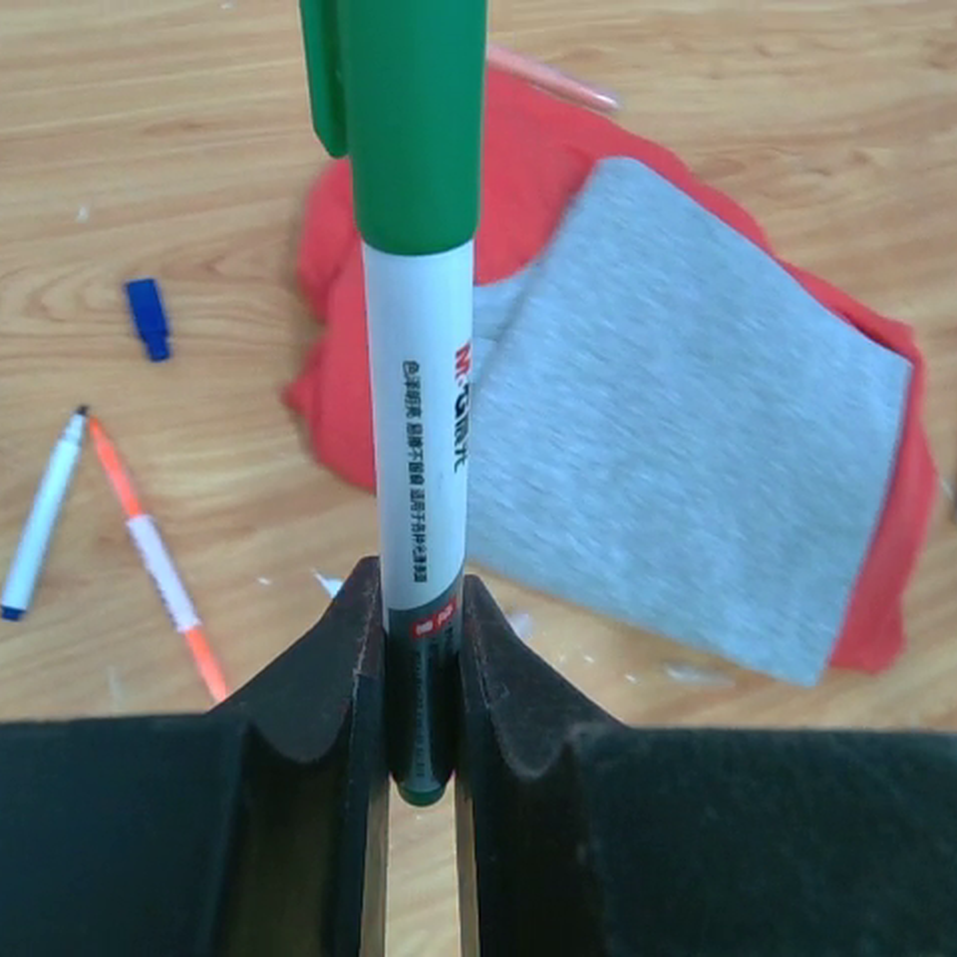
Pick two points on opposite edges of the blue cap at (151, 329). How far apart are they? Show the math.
Actual size ≈ 3.4 cm
Endpoints: (138, 280), (160, 361)
Size in pixels = √((160 - 138)² + (361 - 280)²) = 84 px
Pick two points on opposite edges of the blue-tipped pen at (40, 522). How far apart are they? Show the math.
Actual size ≈ 8.3 cm
Endpoints: (8, 619), (78, 413)
Size in pixels = √((78 - 8)² + (619 - 413)²) = 218 px
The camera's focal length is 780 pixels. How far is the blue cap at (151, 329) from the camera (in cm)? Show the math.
Distance = focal length × actual size / size in pixels = 780 × 3.4 / 84 = 31.6 cm
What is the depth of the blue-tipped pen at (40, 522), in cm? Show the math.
Distance = focal length × actual size / size in pixels = 780 × 8.3 / 218 = 29.7 cm
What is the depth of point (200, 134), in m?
0.348
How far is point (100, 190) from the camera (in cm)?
33.3
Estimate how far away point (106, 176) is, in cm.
33.5
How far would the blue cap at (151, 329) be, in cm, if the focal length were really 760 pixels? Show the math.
Distance = focal length × actual size / size in pixels = 760 × 3.4 / 84 = 30.8 cm
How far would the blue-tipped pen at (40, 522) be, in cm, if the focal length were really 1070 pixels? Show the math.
Distance = focal length × actual size / size in pixels = 1070 × 8.3 / 218 = 40.7 cm
